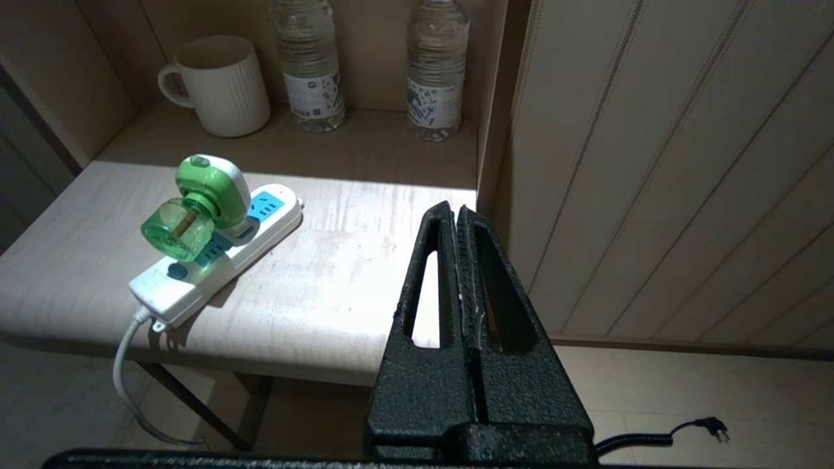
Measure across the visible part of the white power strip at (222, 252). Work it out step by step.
Actual size ~ 16.8 cm
Opposite edges: (148, 308), (297, 198)
Size in the image = sqrt((297 - 148)**2 + (308 - 198)**2) = 185 px
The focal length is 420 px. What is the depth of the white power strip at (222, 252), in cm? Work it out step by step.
Distance = focal length * actual size / size in the image = 420 * 16.8 / 185 = 38.1 cm
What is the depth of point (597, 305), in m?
1.014
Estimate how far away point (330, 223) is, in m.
0.468
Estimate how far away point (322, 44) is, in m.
0.511
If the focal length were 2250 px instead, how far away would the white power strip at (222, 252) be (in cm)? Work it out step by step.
Distance = focal length * actual size / size in the image = 2250 * 16.8 / 185 = 204.3 cm
